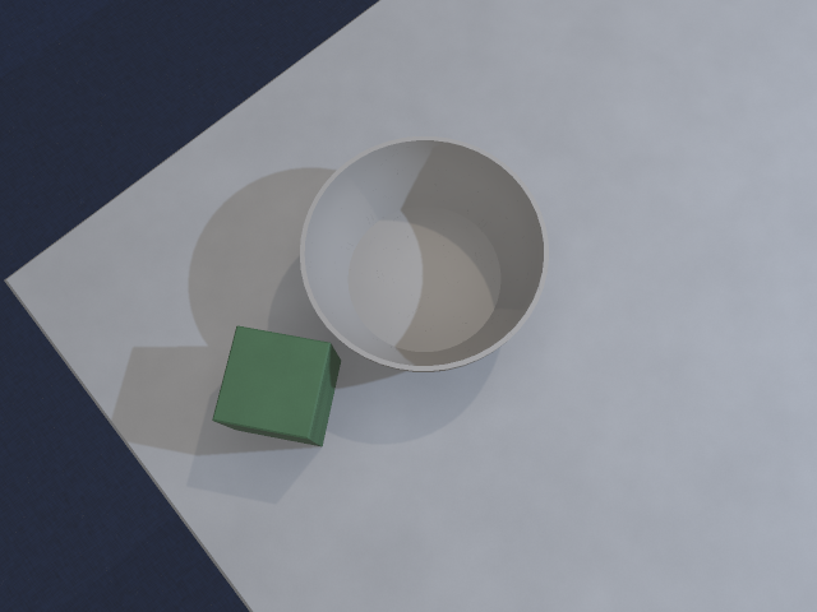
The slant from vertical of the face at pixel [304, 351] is 90 deg.
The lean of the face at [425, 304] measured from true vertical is 90 deg.
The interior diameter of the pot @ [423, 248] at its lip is 13.1 cm.
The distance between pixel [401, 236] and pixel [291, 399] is 13.2 cm.
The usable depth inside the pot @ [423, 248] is 5.3 cm.
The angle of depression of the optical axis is 75 deg.
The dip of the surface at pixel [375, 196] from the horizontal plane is 65 deg.
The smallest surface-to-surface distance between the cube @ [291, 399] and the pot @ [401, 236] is 0.4 cm.
